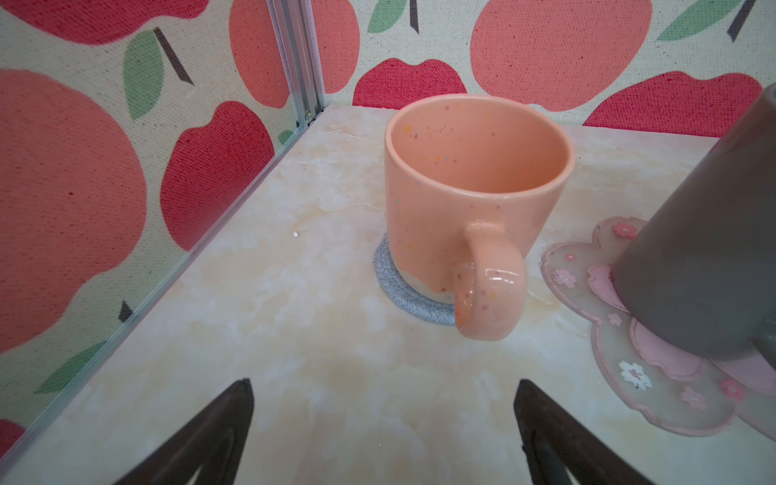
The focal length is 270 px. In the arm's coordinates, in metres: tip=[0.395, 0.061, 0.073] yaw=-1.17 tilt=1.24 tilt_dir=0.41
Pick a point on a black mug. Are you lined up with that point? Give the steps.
Black mug: at (693, 275)
Spot straight below the gripper: (386, 431)
Offset right in the picture ≈ 0.159 m
Offset up in the picture ≈ 0.053 m
Picture right, in the arm's axes = (cos(yaw), sin(yaw)) = (cos(-1.17), sin(-1.17)) = (0.390, -0.921)
Picture up, in the arm's axes = (-sin(yaw), cos(yaw)) = (0.921, 0.390)
Move = offset right × picture right + offset up × picture up = 0.159 × (0.390, -0.921) + 0.053 × (0.921, 0.390) = (0.111, -0.126) m
Goal = tip + move = (0.395, 0.061) + (0.111, -0.126) = (0.506, -0.065) m
Length of the move = √(0.111² + (-0.126)²) = 0.168 m
Lined up (within 0.02 m)? 0.168 ≥ 0.02, so no
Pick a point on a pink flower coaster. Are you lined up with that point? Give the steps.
Pink flower coaster: at (691, 396)
Spot straight below the gripper: (386, 431)
Offset right in the picture ≈ 0.164 m
Offset up in the picture ≈ 0.013 m
Picture right, in the arm's axes = (cos(yaw), sin(yaw)) = (cos(-1.17), sin(-1.17)) = (0.390, -0.921)
Picture up, in the arm's axes = (-sin(yaw), cos(yaw)) = (0.921, 0.390)
Move = offset right × picture right + offset up × picture up = 0.164 × (0.390, -0.921) + 0.013 × (0.921, 0.390) = (0.076, -0.146) m
Goal = tip + move = (0.395, 0.061) + (0.076, -0.146) = (0.471, -0.085) m
Length of the move = √(0.076² + (-0.146)²) = 0.165 m
Lined up (within 0.02 m)? 0.165 ≥ 0.02, so no
